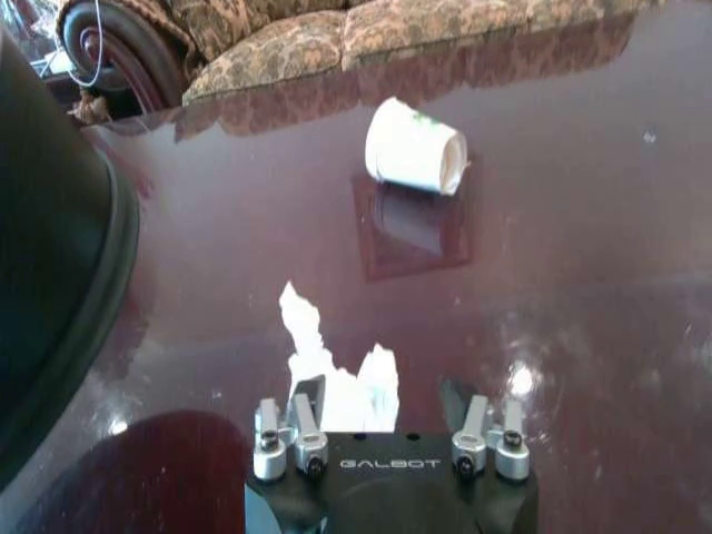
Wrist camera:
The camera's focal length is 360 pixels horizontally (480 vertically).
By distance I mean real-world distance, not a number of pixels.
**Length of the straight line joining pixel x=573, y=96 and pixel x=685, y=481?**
467 mm.

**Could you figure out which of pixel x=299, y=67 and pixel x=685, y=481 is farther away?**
Pixel x=299, y=67.

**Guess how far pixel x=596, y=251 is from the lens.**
333 mm.

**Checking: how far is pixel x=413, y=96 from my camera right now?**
638 mm.

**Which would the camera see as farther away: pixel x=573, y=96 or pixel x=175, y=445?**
Pixel x=573, y=96.

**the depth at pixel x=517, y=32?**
1079 mm.

